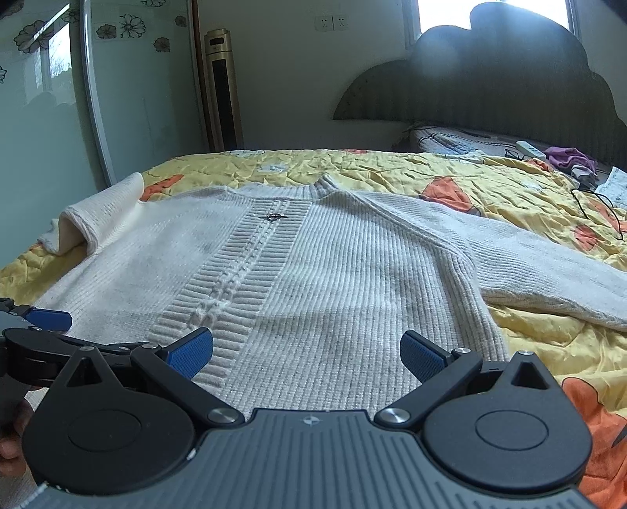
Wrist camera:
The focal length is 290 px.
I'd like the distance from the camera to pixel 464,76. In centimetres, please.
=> 107.3 centimetres
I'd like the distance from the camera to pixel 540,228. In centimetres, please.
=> 32.3 centimetres
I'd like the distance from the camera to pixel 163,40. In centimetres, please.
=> 96.7 centimetres
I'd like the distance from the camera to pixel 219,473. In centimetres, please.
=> 3.9 centimetres
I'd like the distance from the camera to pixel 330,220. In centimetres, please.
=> 36.9 centimetres
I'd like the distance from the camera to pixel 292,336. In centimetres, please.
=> 21.2 centimetres
